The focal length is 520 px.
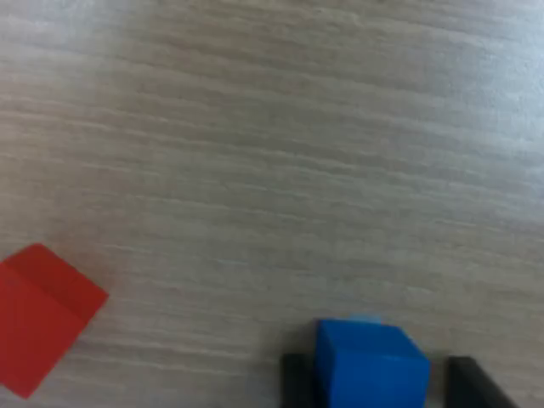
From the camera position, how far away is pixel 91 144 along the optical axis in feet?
0.482

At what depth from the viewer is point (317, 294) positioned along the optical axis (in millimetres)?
157

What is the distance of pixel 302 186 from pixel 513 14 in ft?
0.256

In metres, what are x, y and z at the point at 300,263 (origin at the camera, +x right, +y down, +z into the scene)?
(0.009, 0.017, 0.155)

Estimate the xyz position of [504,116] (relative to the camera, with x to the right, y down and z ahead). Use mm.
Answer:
(68, -26, 154)

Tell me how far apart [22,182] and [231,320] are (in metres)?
0.071

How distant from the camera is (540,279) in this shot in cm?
16.1

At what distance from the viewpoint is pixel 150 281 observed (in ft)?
0.502

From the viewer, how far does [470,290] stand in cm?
16.0

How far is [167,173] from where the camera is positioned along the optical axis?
0.149m

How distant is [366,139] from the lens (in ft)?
0.499

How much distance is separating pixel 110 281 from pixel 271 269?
0.047m

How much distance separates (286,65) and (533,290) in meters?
0.102

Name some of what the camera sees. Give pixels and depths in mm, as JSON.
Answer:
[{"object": "red cube", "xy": [42, 317], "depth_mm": 126}]

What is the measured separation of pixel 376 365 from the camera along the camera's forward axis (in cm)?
13.4
